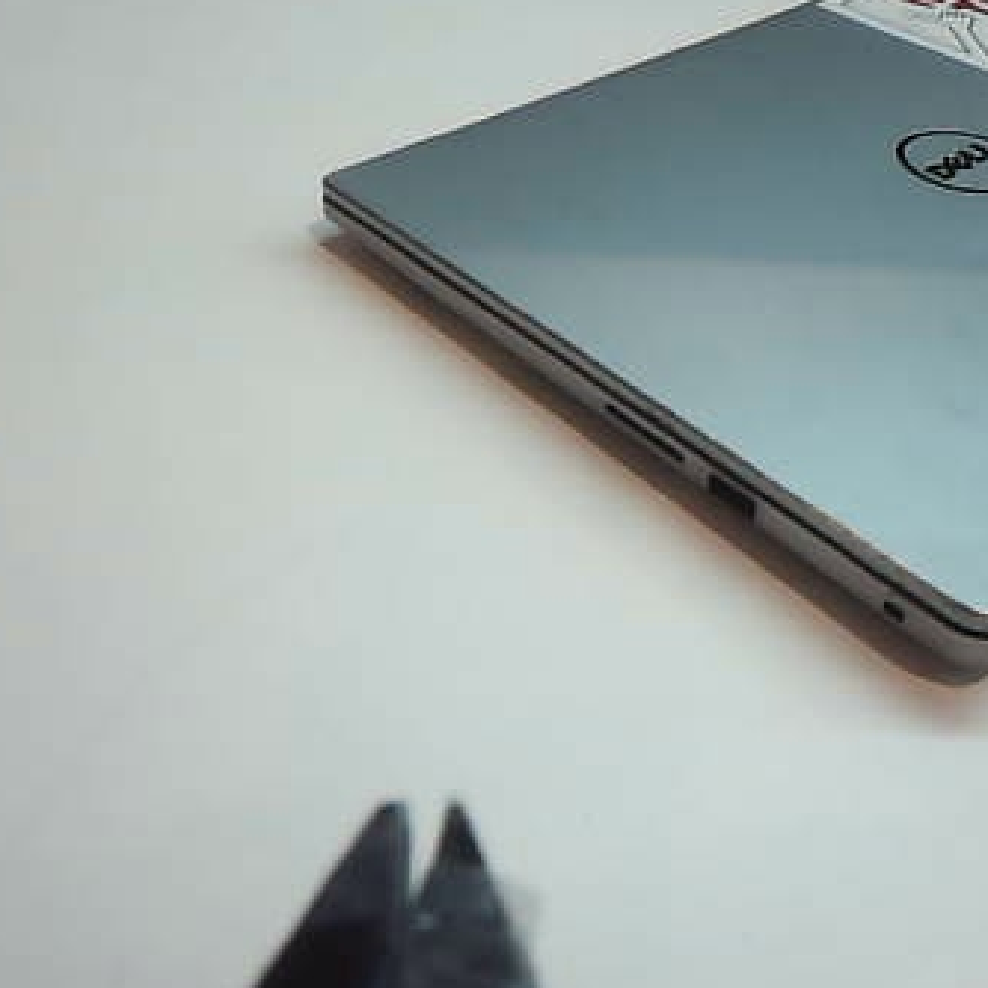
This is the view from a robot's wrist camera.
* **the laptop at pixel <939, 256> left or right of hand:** right
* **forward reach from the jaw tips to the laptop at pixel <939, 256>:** 10.5 in
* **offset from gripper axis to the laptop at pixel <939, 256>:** right 4.4 in, down 3.3 in
